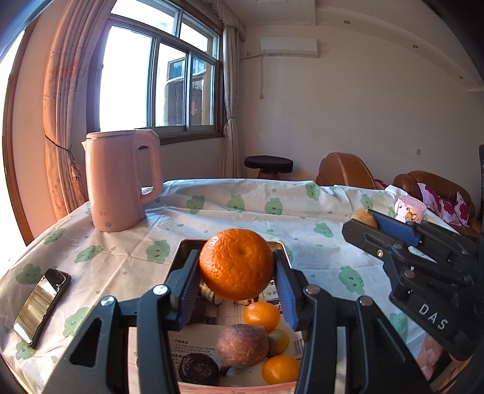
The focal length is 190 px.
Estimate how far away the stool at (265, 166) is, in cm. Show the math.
Real span ≈ 56.4 cm
Opposite edges: (244, 165), (292, 169)
Apparent span = √((292 − 244)² + (169 − 165)²) = 48 px
Depth = focal length × real span / apparent span = 190 × 56.4 / 48 = 223.2 cm
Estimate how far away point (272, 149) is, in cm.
247.7
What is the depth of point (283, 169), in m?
2.06
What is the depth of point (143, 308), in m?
0.06
